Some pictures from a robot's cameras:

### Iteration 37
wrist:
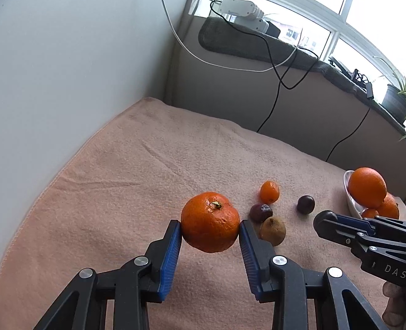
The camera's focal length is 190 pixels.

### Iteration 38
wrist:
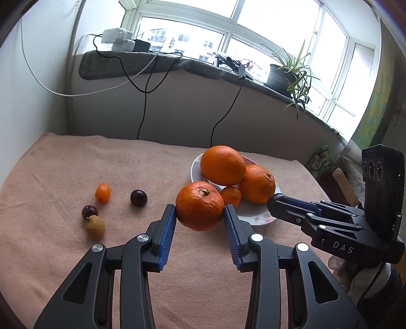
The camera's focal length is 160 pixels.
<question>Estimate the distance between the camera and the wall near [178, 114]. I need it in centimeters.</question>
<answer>About 44.2 centimeters.</answer>
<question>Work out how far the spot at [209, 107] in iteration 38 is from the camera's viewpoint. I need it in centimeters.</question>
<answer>It's roughly 45.2 centimeters from the lens.</answer>
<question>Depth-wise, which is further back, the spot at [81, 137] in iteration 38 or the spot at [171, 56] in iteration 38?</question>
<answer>It would be the spot at [171, 56] in iteration 38.</answer>
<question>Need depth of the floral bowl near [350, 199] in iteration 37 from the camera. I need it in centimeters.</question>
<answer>About 21.6 centimeters.</answer>
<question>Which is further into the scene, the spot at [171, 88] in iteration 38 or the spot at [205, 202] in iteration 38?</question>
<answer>It would be the spot at [171, 88] in iteration 38.</answer>
